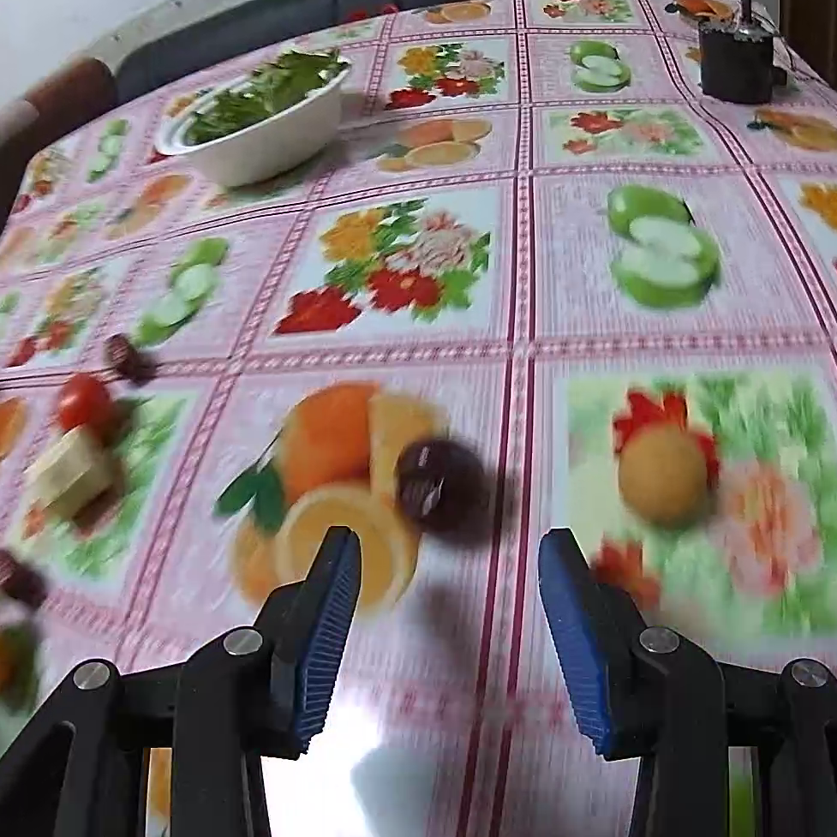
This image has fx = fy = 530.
Can the hand, opened 1.1 cm, get around the dark plum at [437, 485]?
No.
Give an estimate of the distance between the yellowish round fruit at [664, 481] and the black cup at [737, 61].
32.8 cm.
How far into the scene is the yellowish round fruit at [664, 481], counting from the camera?
12.8 cm.
